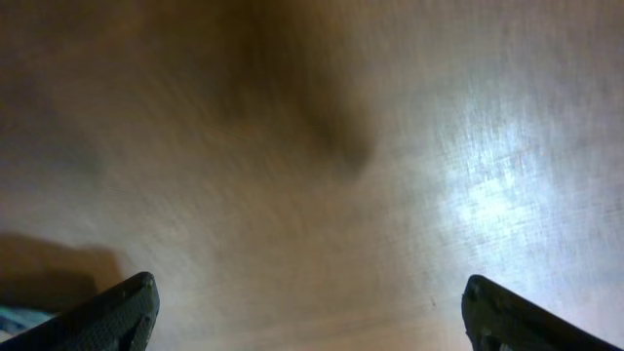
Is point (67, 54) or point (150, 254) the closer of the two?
point (67, 54)

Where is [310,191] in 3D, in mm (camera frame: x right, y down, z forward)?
(1, 7, 124)

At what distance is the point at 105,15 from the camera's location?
90mm

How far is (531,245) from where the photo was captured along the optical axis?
14.4 cm

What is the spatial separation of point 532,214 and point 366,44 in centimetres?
10.4

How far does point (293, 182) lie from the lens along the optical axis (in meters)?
0.122

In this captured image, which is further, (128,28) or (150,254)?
(150,254)

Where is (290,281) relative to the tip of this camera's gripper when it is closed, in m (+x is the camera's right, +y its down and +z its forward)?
(-0.009, 0.016, 0.055)

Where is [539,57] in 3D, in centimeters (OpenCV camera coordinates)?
(7.4, -3.8, 10.1)

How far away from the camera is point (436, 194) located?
4.99 inches

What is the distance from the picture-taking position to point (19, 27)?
0.300 feet

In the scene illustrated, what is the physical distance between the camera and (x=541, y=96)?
0.107 metres

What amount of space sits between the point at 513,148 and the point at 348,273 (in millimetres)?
86

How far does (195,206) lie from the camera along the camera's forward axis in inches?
4.97

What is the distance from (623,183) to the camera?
127 mm

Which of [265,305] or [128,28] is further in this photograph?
[265,305]

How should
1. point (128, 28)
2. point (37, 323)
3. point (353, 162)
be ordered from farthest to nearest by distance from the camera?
point (37, 323) > point (353, 162) > point (128, 28)

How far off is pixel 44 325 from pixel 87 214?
0.250 feet

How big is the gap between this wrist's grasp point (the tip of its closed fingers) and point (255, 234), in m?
0.047

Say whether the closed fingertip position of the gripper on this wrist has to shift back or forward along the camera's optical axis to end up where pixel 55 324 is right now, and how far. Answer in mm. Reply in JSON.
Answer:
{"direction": "back", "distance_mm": 32}

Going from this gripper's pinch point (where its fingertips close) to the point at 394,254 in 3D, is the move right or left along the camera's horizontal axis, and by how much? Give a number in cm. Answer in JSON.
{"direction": "right", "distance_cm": 3.9}

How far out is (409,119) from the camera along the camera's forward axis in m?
0.110

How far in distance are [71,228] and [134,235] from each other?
0.082 feet

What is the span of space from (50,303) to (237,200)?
11.6cm

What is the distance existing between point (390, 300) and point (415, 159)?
0.267 ft

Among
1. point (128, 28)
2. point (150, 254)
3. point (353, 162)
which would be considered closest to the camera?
point (128, 28)

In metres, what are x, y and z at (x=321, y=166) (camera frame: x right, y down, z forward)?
(0.004, -0.003, 0.118)
